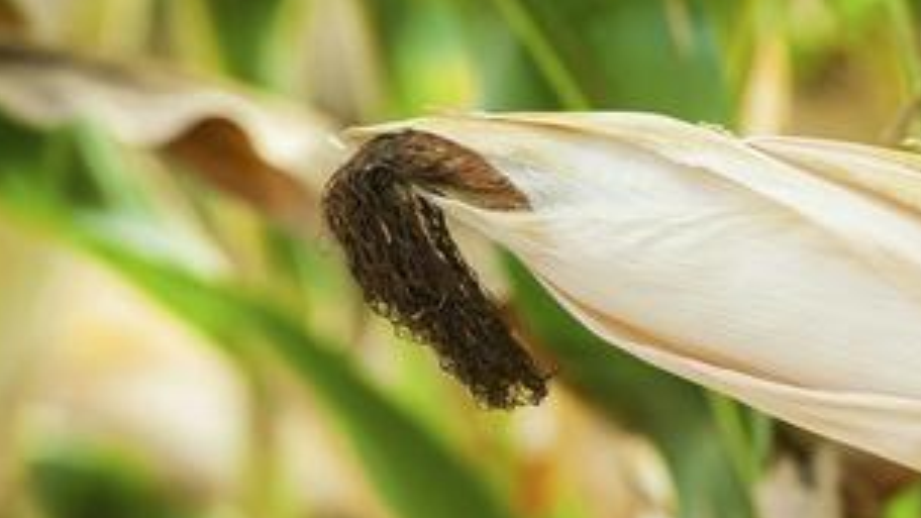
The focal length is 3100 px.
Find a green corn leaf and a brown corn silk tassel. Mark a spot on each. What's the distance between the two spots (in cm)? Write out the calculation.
Green corn leaf: at (352, 407), depth ≈ 106.3 cm
Brown corn silk tassel: at (431, 259), depth ≈ 66.6 cm
Gap in the image plane ≈ 8.5 cm
Depth gap = 106.3 − 66.6 = 39.7 cm
Distance = √(gap in the image plane² + depth gap²) = √(8.5² + 39.7²) = 40.6 cm
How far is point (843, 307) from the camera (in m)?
0.666
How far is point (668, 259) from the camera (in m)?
0.659
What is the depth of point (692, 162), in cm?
66.5
